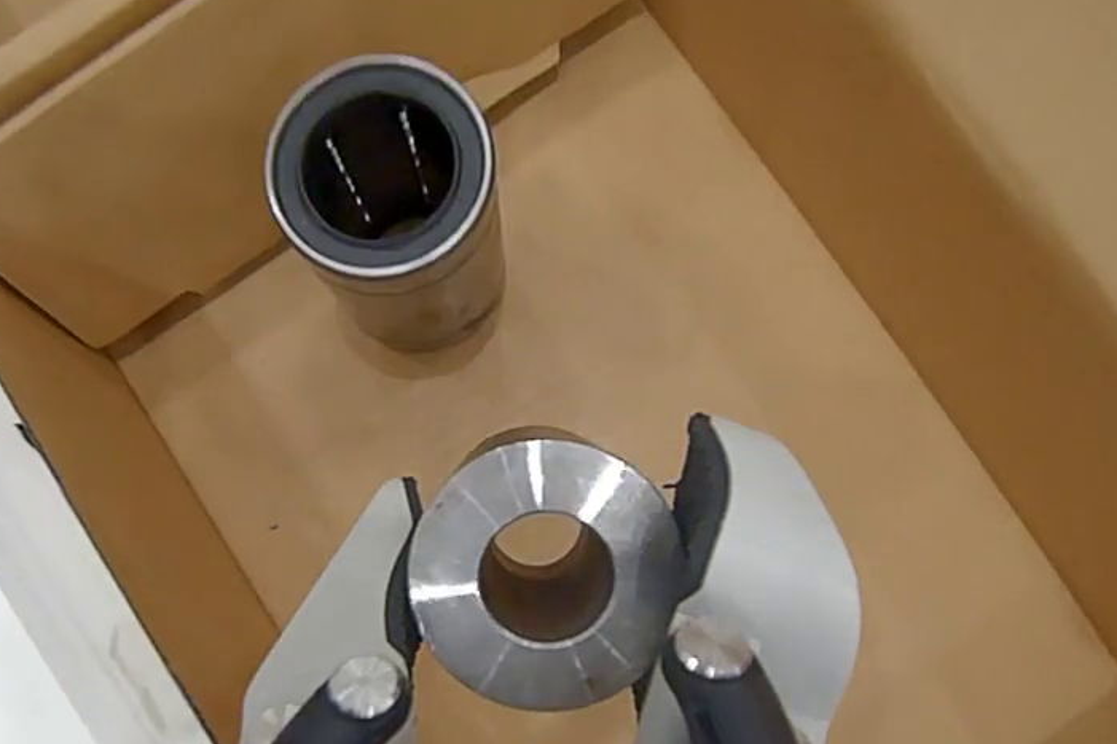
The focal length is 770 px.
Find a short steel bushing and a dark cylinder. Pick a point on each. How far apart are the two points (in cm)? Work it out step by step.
Short steel bushing: pixel (467, 572), depth ≈ 10.8 cm
Dark cylinder: pixel (386, 198), depth ≈ 19.3 cm
Offset across the image ≈ 8.9 cm
Depth offset = 19.3 - 10.8 = 8.5 cm
Total distance = √(offset across the image² + depth offset²) = √(8.9² + 8.5²) = 12.3 cm
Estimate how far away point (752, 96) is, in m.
0.205
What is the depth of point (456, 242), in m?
0.162
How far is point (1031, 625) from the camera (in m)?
0.210
